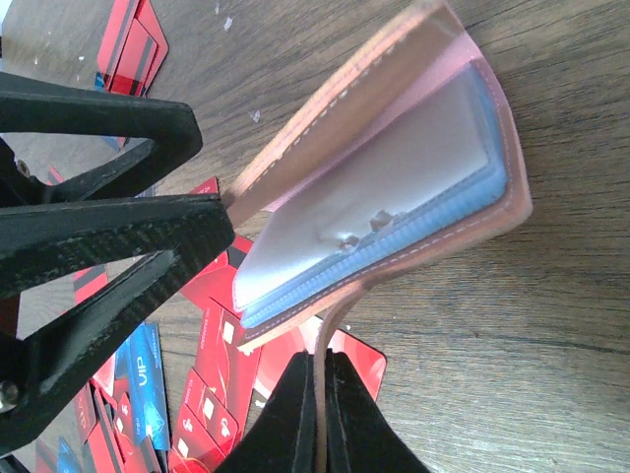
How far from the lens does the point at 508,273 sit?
0.121 m

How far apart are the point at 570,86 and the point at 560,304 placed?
0.064 metres

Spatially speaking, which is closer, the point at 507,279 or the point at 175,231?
the point at 175,231

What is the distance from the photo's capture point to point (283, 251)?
4.34 inches

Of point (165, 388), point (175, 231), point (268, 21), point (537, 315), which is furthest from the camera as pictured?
point (165, 388)

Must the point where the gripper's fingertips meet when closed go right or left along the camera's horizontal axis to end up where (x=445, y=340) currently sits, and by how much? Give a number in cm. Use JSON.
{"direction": "right", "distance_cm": 4.5}

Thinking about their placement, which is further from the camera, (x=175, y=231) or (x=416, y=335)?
(x=416, y=335)

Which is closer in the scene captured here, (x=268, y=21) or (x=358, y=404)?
(x=358, y=404)

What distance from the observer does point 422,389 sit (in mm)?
140

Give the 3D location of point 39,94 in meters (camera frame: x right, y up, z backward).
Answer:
(-0.070, 0.036, -0.097)

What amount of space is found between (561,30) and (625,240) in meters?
0.064

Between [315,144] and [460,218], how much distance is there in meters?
0.038

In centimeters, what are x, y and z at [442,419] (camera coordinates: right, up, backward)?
(4.6, -6.4, -13.4)

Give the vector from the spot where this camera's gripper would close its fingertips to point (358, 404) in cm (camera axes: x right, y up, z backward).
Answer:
(0.6, 0.5, 2.9)

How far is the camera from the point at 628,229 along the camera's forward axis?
101 millimetres

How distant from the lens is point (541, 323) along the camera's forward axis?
0.376 ft

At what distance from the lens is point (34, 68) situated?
1.684 feet

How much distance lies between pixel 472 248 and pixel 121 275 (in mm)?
107

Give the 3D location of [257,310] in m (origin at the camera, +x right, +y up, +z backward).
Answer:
(-0.017, -0.023, -0.120)

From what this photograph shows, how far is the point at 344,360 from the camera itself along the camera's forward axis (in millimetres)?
86

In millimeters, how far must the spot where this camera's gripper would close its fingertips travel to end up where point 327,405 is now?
23

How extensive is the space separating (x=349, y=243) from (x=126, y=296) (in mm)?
57

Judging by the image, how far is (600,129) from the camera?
0.347 feet

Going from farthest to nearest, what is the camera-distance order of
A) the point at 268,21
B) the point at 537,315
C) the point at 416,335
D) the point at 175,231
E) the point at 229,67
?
1. the point at 229,67
2. the point at 268,21
3. the point at 416,335
4. the point at 537,315
5. the point at 175,231

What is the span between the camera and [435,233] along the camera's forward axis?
8.6cm

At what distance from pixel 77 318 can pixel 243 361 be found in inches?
4.77

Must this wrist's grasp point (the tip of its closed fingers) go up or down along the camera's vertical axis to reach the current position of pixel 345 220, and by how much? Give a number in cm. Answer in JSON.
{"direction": "up", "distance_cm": 3.9}
